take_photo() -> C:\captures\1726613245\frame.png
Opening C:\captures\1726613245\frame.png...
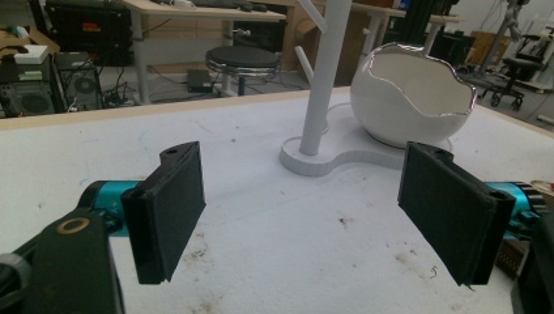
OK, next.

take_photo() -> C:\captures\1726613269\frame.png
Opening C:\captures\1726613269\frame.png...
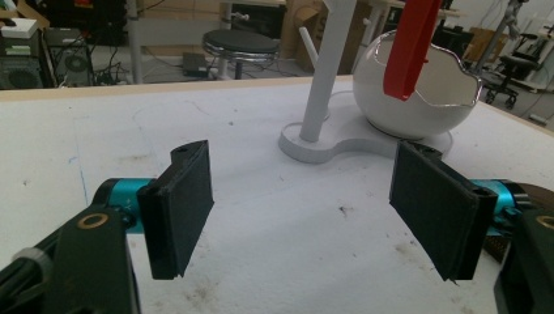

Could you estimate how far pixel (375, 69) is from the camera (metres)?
0.29 metres
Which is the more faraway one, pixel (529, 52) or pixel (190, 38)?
pixel (529, 52)
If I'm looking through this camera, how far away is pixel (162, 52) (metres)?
2.10 metres
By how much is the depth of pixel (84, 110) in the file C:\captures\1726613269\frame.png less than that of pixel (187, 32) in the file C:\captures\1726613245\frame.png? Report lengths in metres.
1.74 metres
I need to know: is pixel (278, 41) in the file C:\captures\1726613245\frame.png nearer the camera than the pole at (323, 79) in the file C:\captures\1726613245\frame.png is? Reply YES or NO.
NO
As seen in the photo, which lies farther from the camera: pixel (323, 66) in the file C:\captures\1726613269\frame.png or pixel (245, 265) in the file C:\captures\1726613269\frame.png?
pixel (323, 66) in the file C:\captures\1726613269\frame.png
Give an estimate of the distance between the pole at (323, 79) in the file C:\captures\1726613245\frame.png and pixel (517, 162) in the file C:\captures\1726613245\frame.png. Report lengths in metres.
0.32 metres
